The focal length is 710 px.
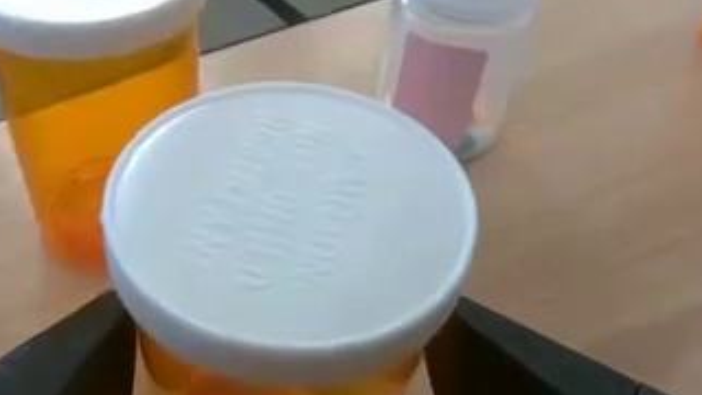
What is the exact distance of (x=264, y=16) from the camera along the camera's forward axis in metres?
2.183

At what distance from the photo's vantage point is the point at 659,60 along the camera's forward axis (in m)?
0.245

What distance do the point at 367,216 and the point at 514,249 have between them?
97 mm

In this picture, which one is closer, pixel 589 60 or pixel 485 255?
pixel 485 255

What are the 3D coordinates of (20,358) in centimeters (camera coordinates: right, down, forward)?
(-3.7, 1.8, 7.4)

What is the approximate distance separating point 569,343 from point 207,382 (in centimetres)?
9.9

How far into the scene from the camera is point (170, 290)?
0.077 metres

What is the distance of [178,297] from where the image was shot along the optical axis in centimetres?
7.7

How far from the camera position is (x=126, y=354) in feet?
0.299

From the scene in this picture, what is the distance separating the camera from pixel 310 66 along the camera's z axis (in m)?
0.226

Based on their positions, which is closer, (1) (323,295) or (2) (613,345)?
(1) (323,295)

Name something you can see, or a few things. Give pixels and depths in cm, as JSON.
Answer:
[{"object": "orange bottle", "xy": [281, 319], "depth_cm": 7.7}]

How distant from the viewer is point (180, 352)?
7.9 centimetres

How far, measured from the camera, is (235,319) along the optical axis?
7.6 cm

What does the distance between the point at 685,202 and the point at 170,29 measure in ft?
0.460

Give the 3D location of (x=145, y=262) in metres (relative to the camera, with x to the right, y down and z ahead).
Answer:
(-0.024, 0.007, 0.079)

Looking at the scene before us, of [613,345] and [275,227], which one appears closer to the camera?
[275,227]

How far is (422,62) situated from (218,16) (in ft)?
6.880
